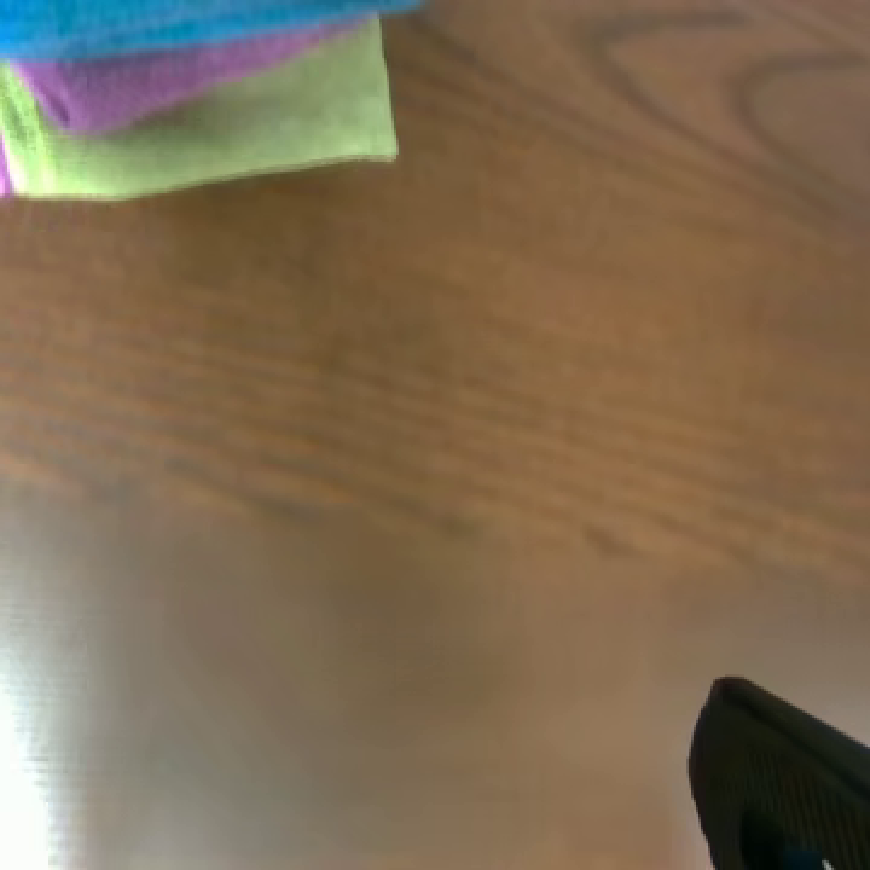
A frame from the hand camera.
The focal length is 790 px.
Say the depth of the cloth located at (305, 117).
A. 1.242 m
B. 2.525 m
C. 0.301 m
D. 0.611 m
C
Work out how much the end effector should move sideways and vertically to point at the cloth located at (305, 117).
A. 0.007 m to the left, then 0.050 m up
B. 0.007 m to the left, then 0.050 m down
A
